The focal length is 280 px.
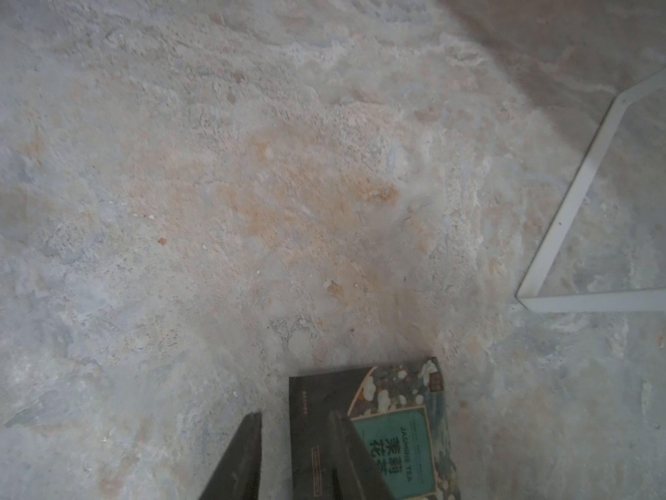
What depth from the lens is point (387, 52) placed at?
0.200 metres

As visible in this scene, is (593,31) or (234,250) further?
(593,31)

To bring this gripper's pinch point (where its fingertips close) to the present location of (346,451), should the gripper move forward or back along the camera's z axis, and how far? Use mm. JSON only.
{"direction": "back", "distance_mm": 19}

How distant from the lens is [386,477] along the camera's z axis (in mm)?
133

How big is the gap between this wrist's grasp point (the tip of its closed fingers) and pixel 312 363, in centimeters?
4.5

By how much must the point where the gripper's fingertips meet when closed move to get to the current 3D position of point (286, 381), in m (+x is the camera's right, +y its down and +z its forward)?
(-0.010, 0.003, 0.039)

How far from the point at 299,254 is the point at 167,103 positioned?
10.1 centimetres

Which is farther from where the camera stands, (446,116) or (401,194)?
(446,116)

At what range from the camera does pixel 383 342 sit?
152 millimetres

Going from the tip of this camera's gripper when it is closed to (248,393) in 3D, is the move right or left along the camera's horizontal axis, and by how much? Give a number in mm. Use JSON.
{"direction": "left", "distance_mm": 27}

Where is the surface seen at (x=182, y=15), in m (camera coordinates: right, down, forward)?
(-0.085, -0.123, 0.154)

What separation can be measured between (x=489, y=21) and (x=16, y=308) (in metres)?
0.338

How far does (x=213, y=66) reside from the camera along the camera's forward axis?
0.504 feet

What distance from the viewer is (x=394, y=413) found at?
14.2 centimetres

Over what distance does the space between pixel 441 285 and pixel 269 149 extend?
0.402 feet

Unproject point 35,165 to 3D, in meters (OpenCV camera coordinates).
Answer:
(-0.136, -0.037, 0.112)

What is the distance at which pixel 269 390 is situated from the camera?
12.6 centimetres

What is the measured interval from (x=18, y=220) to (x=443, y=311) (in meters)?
0.214

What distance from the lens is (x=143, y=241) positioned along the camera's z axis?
0.397 ft

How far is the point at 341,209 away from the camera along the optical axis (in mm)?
162

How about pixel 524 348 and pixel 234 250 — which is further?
pixel 524 348

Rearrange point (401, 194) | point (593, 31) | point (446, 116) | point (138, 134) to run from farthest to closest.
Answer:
point (593, 31)
point (446, 116)
point (401, 194)
point (138, 134)

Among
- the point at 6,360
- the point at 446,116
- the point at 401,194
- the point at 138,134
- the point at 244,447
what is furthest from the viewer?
the point at 446,116

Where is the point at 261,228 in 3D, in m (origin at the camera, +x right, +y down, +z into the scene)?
(-0.038, -0.010, 0.143)

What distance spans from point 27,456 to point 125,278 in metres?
0.072

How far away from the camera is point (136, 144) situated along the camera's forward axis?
0.130m

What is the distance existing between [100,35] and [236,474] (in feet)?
0.644
